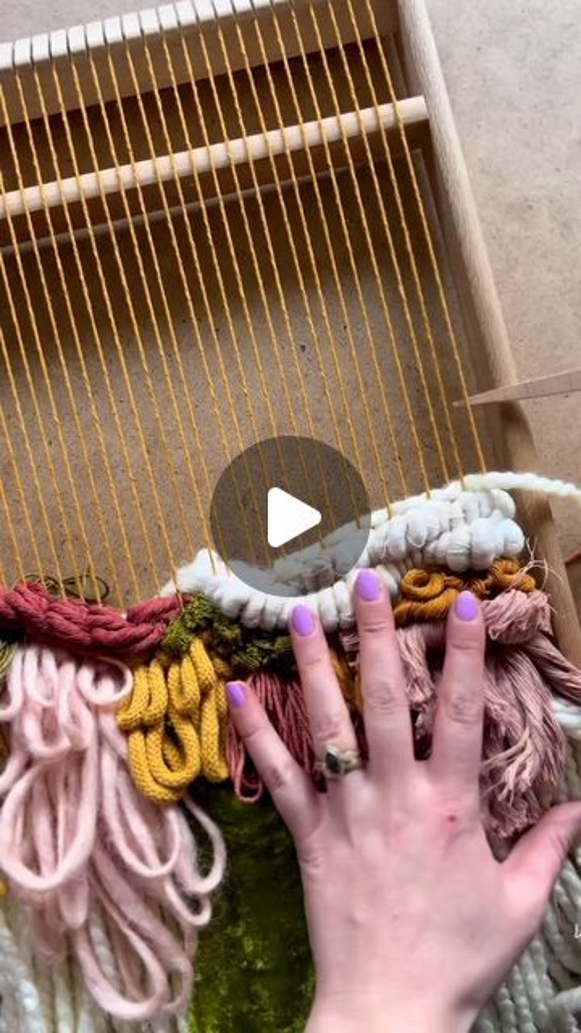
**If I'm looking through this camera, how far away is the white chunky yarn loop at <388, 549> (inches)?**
24.1 inches

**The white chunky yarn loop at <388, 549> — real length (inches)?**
6.3 inches

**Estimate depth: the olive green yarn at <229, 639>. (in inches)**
24.0 inches

